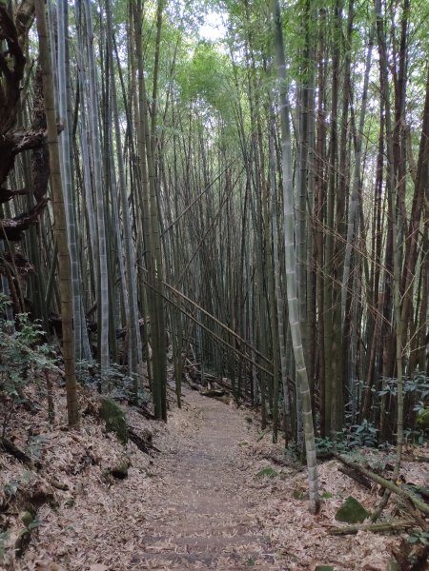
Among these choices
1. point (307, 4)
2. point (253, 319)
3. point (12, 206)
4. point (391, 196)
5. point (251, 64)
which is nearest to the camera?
point (391, 196)

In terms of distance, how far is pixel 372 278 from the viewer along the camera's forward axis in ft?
12.8

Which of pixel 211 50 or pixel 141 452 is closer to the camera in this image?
pixel 141 452

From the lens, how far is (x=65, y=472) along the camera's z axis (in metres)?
2.50

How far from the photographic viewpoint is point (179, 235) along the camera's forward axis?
799 centimetres

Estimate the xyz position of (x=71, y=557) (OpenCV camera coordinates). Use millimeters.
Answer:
(-638, 1211, 1899)

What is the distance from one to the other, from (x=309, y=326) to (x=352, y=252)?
0.79 m

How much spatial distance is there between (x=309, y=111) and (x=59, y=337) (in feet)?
11.3

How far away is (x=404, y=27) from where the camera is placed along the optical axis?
2.88 m

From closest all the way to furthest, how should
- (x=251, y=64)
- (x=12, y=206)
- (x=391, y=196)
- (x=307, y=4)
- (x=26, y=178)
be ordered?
(x=391, y=196)
(x=307, y=4)
(x=26, y=178)
(x=251, y=64)
(x=12, y=206)

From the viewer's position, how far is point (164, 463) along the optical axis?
3.87m

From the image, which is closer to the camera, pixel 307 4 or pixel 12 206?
pixel 307 4

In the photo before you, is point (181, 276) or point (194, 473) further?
point (181, 276)

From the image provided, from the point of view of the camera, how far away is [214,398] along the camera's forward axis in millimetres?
7781

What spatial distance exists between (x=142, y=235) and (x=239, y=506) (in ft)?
11.4

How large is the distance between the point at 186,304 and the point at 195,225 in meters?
2.02

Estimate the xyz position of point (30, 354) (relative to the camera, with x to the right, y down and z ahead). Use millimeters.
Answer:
(-1008, 379, 2344)

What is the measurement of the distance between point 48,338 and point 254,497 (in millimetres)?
2487

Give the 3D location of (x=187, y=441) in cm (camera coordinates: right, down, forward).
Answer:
(-31, 177, 486)

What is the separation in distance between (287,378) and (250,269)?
161 inches

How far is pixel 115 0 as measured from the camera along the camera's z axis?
15.5 feet

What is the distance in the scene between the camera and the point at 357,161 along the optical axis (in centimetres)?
293

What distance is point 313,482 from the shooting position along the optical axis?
2.50 metres
